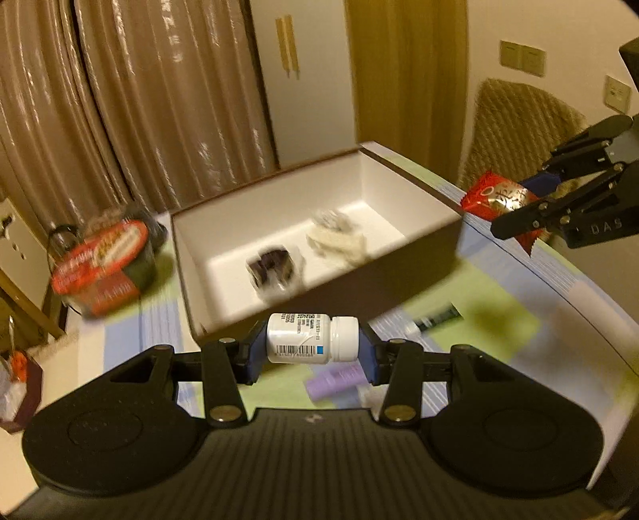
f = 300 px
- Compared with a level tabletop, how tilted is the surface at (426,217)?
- 90 degrees.
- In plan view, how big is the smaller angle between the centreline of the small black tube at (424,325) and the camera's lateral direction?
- 22 degrees.
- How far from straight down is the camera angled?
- 46 degrees.
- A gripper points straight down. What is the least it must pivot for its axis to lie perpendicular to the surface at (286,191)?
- 88 degrees.
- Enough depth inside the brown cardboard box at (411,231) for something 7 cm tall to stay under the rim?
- Yes.
